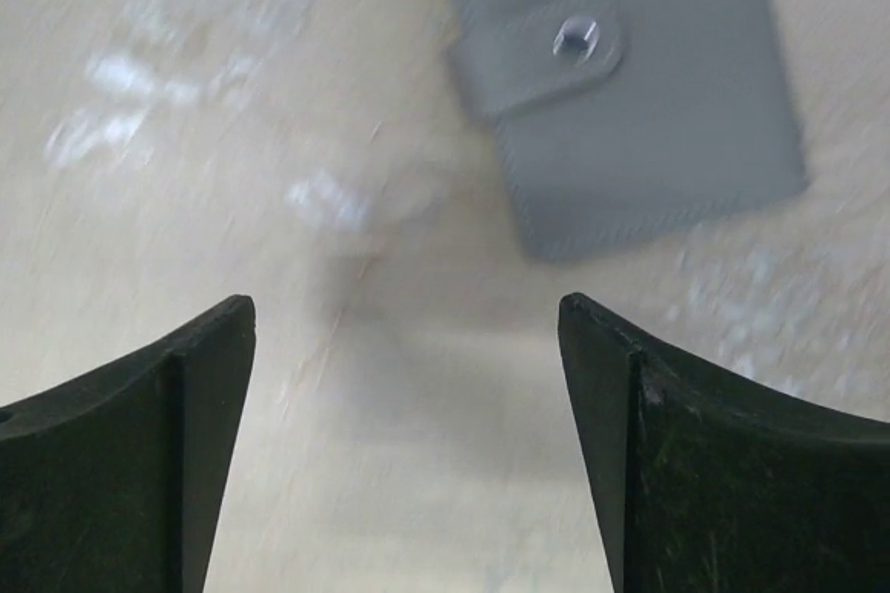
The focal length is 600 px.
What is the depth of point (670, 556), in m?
0.087
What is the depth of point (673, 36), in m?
0.162
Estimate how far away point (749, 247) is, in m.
0.170
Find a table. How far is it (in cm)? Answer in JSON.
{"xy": [107, 235], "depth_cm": 18.2}
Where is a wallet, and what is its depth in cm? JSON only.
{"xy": [644, 97], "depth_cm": 16.5}
